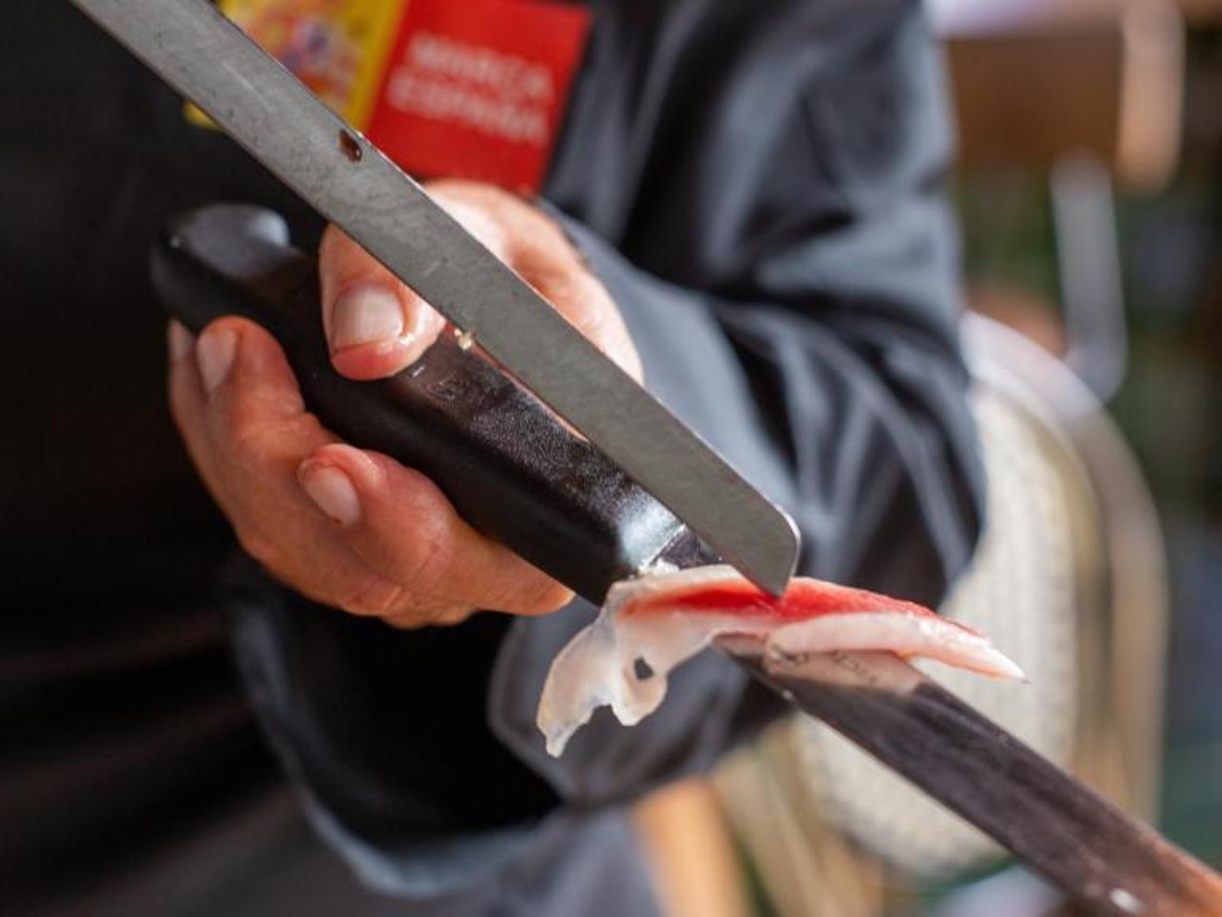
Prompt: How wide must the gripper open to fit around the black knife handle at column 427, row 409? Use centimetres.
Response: 2.7 centimetres.

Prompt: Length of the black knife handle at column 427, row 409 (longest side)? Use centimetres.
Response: 12.6 centimetres.

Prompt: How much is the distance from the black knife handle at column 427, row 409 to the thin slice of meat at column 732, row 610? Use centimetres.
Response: 8.1 centimetres.

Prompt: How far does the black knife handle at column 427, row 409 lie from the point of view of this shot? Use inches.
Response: 22.8 inches.

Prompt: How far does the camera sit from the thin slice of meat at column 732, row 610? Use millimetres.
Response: 554 millimetres.

